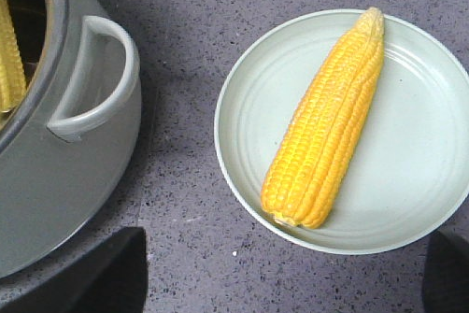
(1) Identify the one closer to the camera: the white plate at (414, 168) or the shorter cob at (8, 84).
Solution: The shorter cob.
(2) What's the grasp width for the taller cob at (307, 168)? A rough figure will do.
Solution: It's about 5 cm across.
